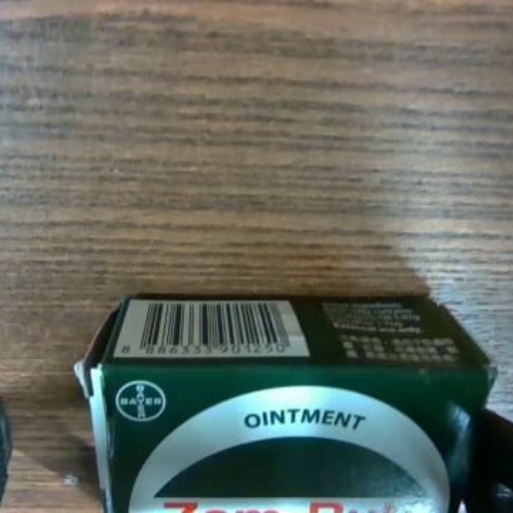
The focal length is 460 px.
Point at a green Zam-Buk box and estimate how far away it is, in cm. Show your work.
Location: (294, 405)
Opposite edges: (90, 404), (483, 404)
Span in the image = 483 - 90 = 393 px
Real span ≈ 6.2 cm
Depth = focal length × real span / span in the image = 460 × 6.2 / 393 = 7.3 cm
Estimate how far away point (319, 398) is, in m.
0.071
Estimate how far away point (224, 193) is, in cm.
8.6
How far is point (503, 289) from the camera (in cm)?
9.9
